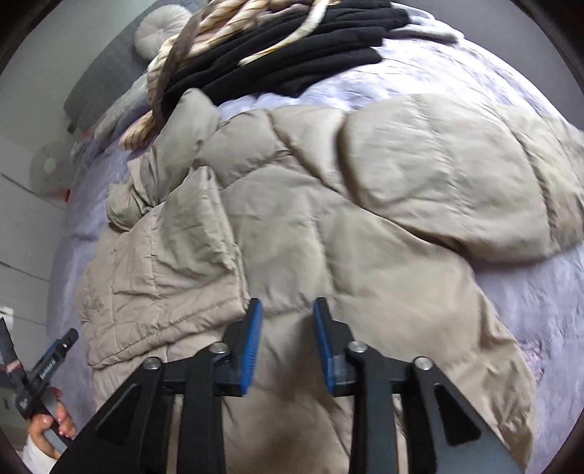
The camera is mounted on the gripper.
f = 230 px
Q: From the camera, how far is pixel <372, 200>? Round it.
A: 13 cm
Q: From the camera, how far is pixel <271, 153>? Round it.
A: 16 cm
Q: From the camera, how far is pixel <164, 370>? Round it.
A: 6 cm
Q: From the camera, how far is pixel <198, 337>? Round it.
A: 12 cm
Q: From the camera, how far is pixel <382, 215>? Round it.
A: 12 cm
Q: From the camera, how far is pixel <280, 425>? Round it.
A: 10 cm
